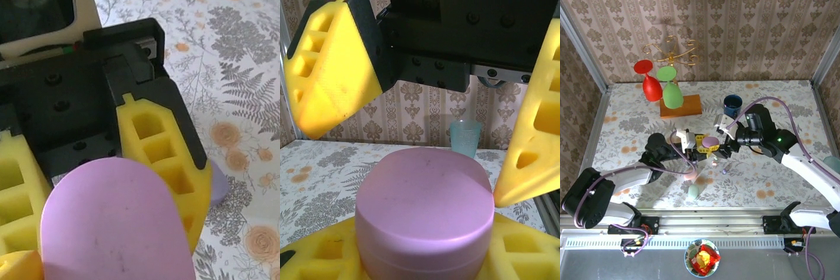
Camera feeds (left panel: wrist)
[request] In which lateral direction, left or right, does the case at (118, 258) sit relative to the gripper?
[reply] Left
